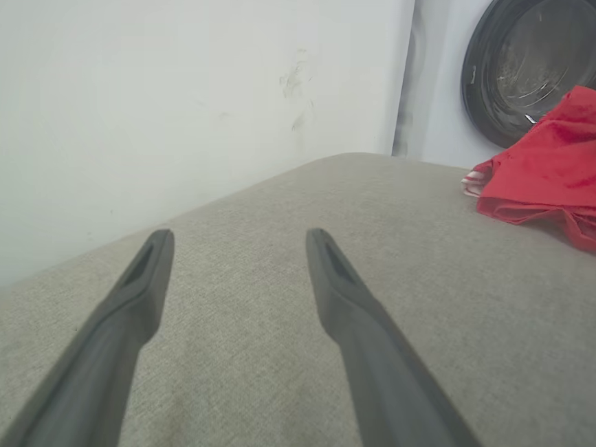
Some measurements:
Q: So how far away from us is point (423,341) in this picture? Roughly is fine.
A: The camera is 0.20 m from point (423,341).
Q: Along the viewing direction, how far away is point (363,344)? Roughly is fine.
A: I'd say 0.07 m.
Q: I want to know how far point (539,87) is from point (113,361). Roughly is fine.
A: 1.18 m
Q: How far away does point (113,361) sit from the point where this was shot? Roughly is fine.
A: I'd estimate 0.06 m.
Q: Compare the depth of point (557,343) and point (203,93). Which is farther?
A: Point (203,93) sits farther back.
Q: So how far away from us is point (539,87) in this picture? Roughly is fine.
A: It's about 0.95 m away.
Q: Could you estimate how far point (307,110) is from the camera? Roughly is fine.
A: I'd say 0.78 m.
